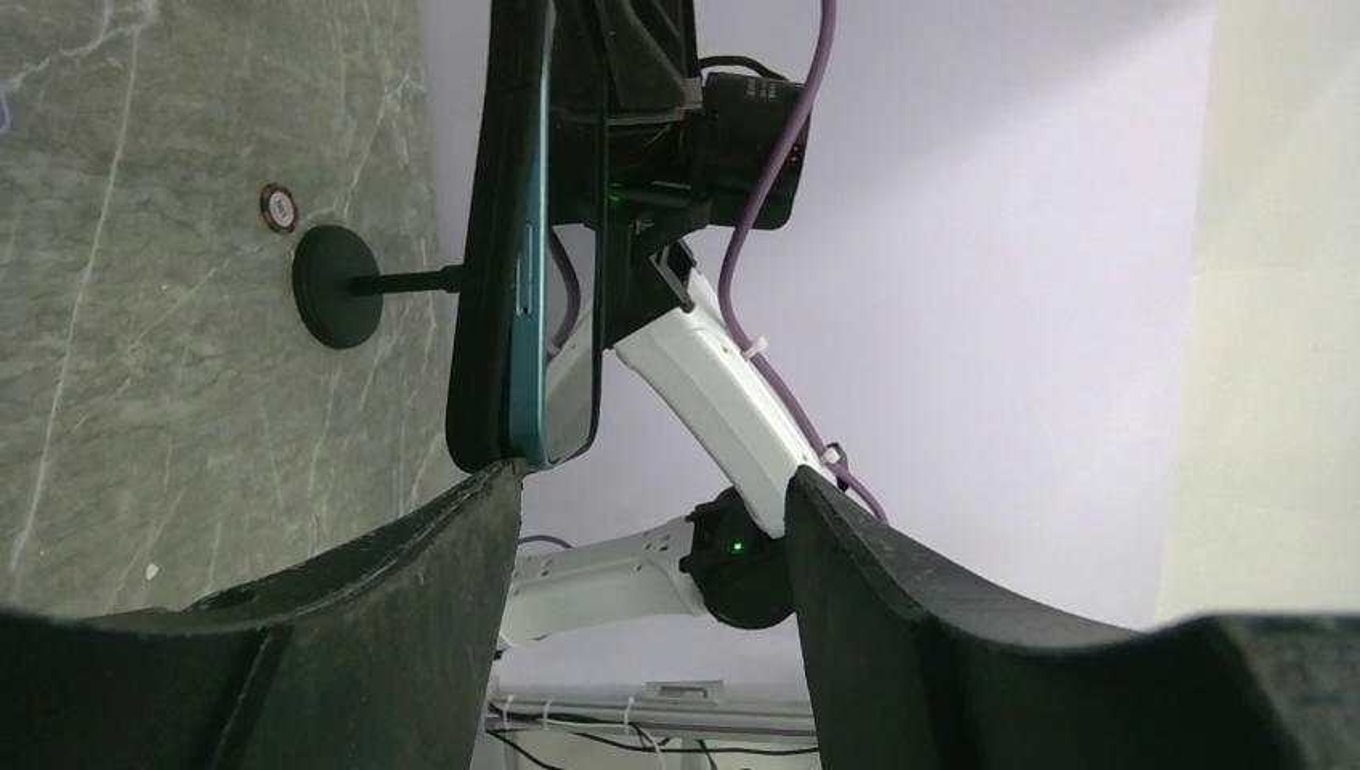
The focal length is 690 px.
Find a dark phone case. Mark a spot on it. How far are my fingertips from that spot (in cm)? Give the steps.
Where the fingertips would meet: at (649, 470), depth ≈ 14.9 cm
Dark phone case: at (473, 416), depth ≈ 15.3 cm
Ahead = object depth - fingertip depth = 15.3 - 14.9 = 0.4 cm
Right of the fingertips ≈ -3.9 cm
Down from the fingertips ≈ -1.2 cm
Distance = √(ahead² + right² + down²) = √(0.4² + (-3.9)² + (-1.2)²) = 4.1 cm
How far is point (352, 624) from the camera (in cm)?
7.2
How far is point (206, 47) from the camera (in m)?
0.487
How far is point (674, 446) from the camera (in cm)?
85.5
